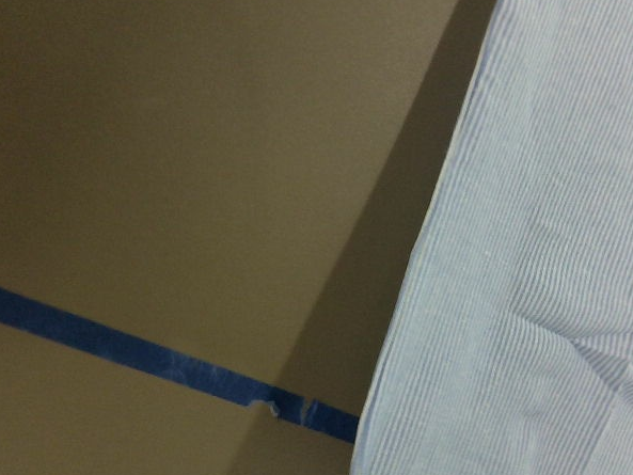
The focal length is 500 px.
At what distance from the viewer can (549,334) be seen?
8.18 inches

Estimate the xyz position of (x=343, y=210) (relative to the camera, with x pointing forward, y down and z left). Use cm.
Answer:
(18.0, -1.0, -1.0)

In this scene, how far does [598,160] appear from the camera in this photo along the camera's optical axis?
21.4 cm

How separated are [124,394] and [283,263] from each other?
67mm

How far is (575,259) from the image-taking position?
211 mm

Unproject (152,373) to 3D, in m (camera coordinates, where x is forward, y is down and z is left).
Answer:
(0.163, 0.045, 0.054)

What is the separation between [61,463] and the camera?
0.16m

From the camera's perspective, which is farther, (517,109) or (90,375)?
(517,109)

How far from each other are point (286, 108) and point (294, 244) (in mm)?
48

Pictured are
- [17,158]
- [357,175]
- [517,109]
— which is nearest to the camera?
[17,158]

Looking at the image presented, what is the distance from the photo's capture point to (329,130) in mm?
178

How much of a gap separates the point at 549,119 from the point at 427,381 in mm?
119

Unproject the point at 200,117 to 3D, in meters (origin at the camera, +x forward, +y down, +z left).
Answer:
(0.165, -0.039, 0.038)

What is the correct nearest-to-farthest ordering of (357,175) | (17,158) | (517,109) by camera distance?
(17,158) < (357,175) < (517,109)

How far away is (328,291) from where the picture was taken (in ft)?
0.59

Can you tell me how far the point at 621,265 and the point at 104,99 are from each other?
0.717 ft

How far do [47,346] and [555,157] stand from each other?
0.20m

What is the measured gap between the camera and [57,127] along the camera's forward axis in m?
0.15

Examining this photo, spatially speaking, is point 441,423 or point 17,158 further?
point 441,423

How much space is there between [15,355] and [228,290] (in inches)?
2.65

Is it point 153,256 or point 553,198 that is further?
point 553,198

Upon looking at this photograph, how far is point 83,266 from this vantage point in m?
0.16

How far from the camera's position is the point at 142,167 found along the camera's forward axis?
0.526 ft
